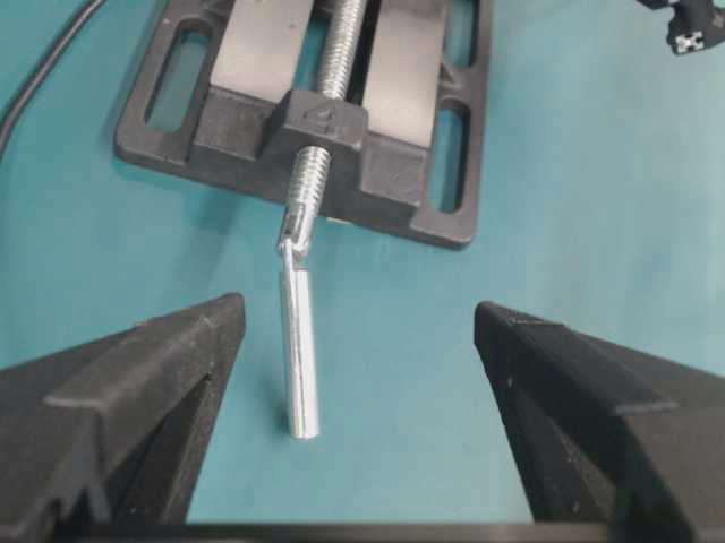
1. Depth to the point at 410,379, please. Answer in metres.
0.290
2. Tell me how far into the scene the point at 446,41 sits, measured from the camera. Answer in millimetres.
386
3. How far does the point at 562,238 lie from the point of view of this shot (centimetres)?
34.2
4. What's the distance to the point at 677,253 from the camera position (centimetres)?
35.7
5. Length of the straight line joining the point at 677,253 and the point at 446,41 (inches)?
6.4
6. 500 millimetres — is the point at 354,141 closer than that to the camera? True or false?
true
